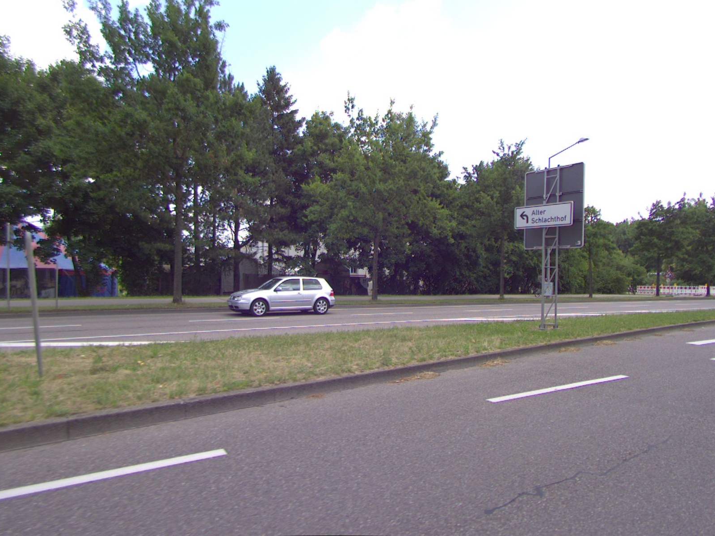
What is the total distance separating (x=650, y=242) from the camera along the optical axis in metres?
39.2

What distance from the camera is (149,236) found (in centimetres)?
2558

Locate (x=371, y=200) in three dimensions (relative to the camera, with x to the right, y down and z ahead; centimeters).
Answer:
(77, -386, 2632)

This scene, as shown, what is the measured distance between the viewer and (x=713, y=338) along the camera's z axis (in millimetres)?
10493

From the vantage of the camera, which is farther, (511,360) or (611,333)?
(611,333)

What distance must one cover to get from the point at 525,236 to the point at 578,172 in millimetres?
30199

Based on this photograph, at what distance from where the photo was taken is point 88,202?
2271 centimetres

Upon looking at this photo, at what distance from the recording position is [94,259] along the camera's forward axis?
24.1 m

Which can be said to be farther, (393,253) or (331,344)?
(393,253)

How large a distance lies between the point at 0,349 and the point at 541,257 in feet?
126

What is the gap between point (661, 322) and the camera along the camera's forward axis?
1258 cm

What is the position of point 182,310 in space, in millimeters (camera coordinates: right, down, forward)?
(-6159, 1421, 15133)

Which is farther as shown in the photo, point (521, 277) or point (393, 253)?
point (521, 277)

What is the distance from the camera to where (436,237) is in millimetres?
33687

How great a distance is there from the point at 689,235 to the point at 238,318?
47.5m

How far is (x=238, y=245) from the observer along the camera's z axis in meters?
28.9

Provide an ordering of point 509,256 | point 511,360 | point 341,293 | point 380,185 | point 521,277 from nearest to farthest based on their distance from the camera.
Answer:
point 511,360 < point 341,293 < point 380,185 < point 509,256 < point 521,277

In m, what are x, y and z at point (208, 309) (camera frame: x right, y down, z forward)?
(-5.44, 1.44, 15.71)

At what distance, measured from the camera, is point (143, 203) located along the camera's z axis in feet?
79.7

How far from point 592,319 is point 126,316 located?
1301 cm

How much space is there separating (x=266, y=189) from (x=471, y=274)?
20491 millimetres

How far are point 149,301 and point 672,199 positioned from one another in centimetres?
4204

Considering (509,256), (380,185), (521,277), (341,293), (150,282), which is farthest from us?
(521,277)
